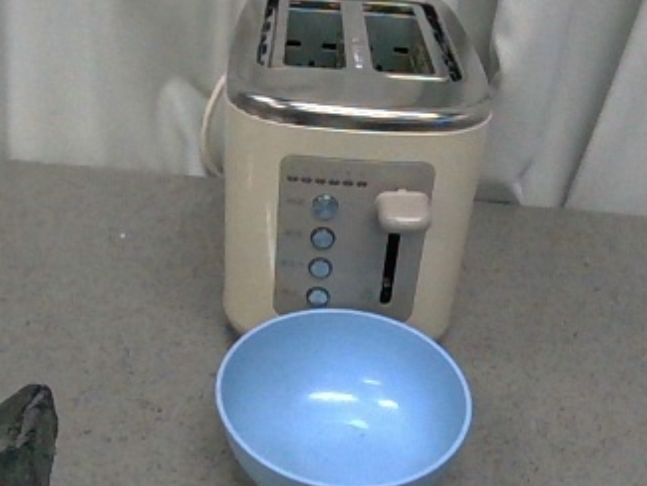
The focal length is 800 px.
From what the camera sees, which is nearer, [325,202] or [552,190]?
[325,202]

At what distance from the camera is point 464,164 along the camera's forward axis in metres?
0.440

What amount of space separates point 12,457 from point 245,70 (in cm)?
38.7

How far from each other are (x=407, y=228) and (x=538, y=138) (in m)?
0.309

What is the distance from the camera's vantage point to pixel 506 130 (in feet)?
2.214

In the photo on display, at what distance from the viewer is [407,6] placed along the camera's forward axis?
57.8 centimetres

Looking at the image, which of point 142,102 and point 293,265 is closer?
point 293,265

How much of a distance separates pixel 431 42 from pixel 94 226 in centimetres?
31.4

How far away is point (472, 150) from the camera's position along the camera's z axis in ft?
1.440

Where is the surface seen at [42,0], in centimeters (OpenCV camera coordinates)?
(-23.7, -20.4, 66.9)

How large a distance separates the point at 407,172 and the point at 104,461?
0.756 feet

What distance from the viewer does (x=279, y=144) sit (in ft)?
1.402

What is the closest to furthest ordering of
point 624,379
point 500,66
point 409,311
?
point 409,311 → point 624,379 → point 500,66

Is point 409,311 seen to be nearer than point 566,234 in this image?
Yes

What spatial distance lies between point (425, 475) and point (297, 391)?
12.2 cm

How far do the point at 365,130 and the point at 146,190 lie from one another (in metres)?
0.349

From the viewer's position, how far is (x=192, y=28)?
68.8 cm

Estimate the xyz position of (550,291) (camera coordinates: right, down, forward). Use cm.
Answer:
(17.5, 3.8, 61.8)

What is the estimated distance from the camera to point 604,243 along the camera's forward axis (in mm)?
690

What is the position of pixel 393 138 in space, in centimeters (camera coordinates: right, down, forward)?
(3.6, -5.5, 42.1)

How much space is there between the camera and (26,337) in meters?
0.524

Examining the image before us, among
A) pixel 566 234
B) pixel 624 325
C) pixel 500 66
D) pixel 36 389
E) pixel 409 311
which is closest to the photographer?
pixel 36 389

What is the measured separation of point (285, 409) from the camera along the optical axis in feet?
1.519
